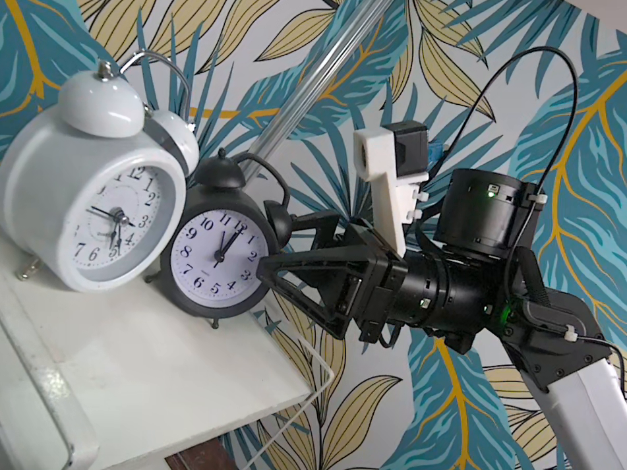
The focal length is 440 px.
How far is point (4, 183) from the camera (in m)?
0.199
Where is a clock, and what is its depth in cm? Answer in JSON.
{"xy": [99, 161], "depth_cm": 19.4}
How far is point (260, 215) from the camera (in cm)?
32.1
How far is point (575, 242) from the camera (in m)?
0.686
